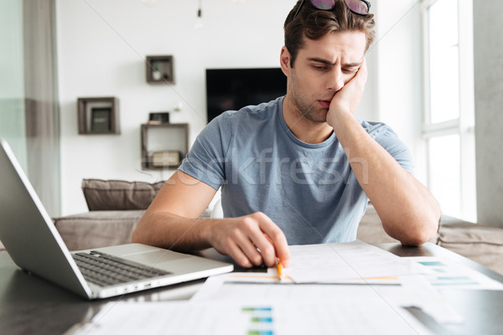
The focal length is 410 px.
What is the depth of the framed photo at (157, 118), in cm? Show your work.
Opposite edges: (148, 118), (169, 117)
Physical span ~ 25.0 cm
Span in pixels = sqrt((169 - 148)**2 + (118 - 117)**2) = 21 px
Distance = focal length * physical span / span in pixels = 410 * 25.0 / 21 = 488.1 cm
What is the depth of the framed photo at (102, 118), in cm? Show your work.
Opposite edges: (101, 107), (101, 133)
Physical span ~ 30.3 cm
Span in pixels = 133 - 107 = 26 px
Distance = focal length * physical span / span in pixels = 410 * 30.3 / 26 = 477.8 cm
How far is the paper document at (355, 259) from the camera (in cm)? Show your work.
Opposite edges: (284, 271), (410, 261)
Physical span ~ 20.1 cm
Span in pixels = sqrt((410 - 284)**2 + (271 - 261)**2) = 126 px
Distance = focal length * physical span / span in pixels = 410 * 20.1 / 126 = 65.4 cm
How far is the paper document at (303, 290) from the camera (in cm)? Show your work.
Opposite edges: (196, 292), (461, 317)
Physical span ~ 33.2 cm
Span in pixels = sqrt((461 - 196)**2 + (317 - 292)**2) = 266 px
Distance = focal length * physical span / span in pixels = 410 * 33.2 / 266 = 51.2 cm
